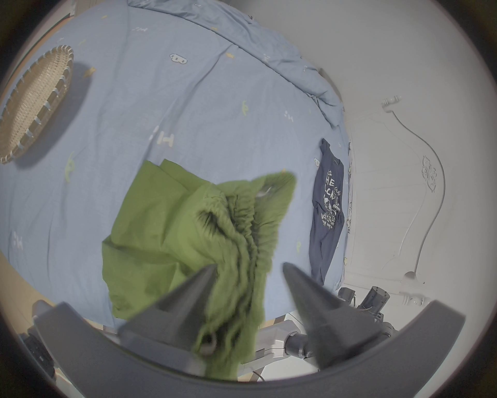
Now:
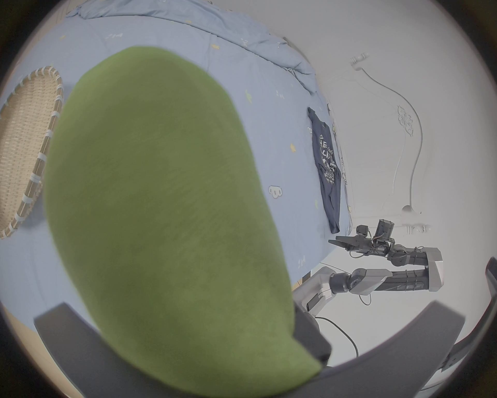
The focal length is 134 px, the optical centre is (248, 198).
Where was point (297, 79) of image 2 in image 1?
[318, 108]
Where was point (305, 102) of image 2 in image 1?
[321, 133]
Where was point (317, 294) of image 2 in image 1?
[263, 349]
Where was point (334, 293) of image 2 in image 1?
[287, 354]
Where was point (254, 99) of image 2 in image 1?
[252, 112]
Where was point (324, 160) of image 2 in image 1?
[327, 200]
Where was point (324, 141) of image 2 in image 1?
[332, 178]
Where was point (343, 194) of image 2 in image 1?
[342, 244]
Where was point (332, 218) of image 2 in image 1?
[317, 267]
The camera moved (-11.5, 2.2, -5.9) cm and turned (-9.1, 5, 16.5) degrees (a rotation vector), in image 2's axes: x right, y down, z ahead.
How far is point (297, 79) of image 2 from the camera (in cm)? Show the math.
In image 1: (318, 108)
Lens distortion: too large to triangulate
Depth ≈ 62.4 cm
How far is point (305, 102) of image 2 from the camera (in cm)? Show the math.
In image 1: (321, 133)
Lens distortion: too large to triangulate
Depth ≈ 61.1 cm
